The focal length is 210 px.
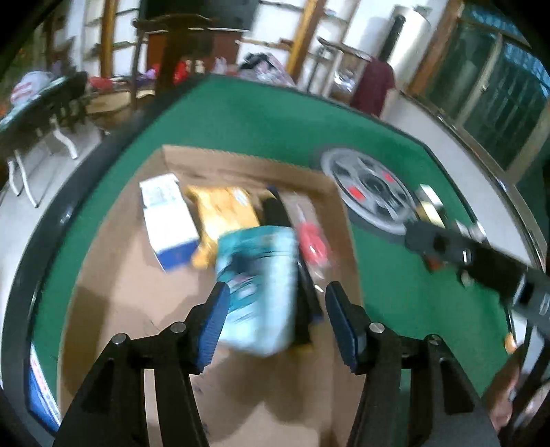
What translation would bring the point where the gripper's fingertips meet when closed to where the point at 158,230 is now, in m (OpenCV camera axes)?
(-0.087, -0.037, 0.009)

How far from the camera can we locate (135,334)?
120 mm

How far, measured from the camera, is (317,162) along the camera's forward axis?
12.37 inches

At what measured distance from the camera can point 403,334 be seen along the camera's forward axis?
0.582ft

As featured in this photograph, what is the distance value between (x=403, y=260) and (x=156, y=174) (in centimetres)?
31.5

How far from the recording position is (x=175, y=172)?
0.22 metres

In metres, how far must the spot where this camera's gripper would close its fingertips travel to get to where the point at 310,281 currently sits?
0.05

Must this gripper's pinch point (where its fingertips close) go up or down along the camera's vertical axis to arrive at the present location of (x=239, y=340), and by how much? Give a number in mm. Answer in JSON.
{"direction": "down", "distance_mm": 33}

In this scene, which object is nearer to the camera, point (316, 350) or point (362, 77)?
point (316, 350)

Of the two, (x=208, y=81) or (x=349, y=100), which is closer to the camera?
(x=208, y=81)

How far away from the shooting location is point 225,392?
116mm

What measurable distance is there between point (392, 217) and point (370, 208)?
4.0 cm

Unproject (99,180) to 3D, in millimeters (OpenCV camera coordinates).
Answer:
(-224, -69, 195)

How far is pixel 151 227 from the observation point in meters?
0.14

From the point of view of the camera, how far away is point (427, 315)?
198 mm

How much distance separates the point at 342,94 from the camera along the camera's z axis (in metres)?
1.05

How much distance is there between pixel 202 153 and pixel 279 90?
463mm

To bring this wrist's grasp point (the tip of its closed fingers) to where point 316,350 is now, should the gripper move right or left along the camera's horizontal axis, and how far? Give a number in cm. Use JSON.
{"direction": "right", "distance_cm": 3.3}

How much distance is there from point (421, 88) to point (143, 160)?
227.9 cm

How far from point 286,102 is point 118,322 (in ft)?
1.78

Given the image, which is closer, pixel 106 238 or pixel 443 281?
pixel 106 238

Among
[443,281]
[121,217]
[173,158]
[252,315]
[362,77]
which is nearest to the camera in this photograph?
[252,315]

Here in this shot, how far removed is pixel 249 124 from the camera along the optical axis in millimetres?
343

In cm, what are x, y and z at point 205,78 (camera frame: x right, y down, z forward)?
(-21.1, -46.6, 48.3)

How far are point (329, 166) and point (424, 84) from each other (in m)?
2.08

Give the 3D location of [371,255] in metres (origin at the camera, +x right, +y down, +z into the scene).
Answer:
(0.113, 0.025, 0.230)

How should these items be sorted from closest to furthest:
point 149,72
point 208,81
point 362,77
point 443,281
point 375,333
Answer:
1. point 375,333
2. point 443,281
3. point 208,81
4. point 362,77
5. point 149,72
